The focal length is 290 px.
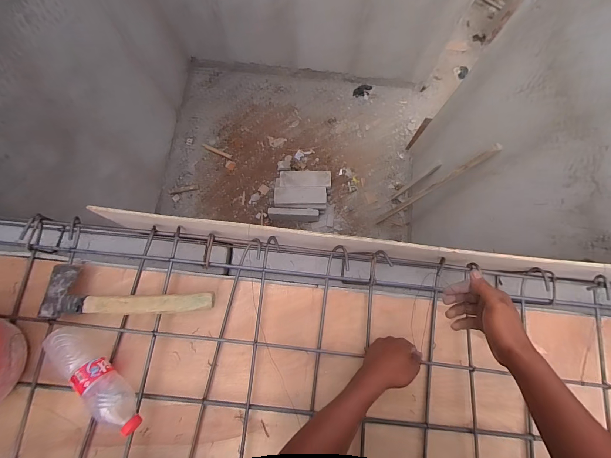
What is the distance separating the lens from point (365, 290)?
0.630m

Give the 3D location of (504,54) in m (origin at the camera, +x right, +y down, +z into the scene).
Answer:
(1.451, -1.278, 2.140)

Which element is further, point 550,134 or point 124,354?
point 550,134

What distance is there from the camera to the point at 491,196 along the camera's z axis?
2134 mm

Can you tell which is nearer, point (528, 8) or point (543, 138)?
point (543, 138)

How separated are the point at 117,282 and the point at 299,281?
0.389 meters

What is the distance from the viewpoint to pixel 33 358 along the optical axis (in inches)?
23.90

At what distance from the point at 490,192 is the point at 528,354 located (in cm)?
212.1

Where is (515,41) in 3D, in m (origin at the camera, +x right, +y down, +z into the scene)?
(1.466, -1.313, 2.051)

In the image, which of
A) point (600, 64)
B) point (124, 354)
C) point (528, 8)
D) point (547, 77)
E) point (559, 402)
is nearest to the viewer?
point (559, 402)

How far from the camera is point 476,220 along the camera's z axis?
2.279 m

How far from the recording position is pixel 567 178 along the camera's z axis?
153.7 cm

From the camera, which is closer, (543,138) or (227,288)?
(227,288)

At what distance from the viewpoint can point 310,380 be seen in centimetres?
58.4

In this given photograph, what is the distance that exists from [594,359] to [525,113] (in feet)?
6.192

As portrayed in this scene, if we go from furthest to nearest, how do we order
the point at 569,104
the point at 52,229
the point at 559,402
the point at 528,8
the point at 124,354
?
the point at 528,8
the point at 569,104
the point at 52,229
the point at 124,354
the point at 559,402

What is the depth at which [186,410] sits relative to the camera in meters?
0.567

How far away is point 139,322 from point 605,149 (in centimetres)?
196.1

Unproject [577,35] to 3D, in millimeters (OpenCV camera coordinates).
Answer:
(1484, -1057, 1598)

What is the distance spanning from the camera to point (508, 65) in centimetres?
209.4

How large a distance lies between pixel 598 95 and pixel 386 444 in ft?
6.202

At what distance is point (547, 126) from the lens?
1.730 m

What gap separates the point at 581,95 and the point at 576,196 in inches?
21.46
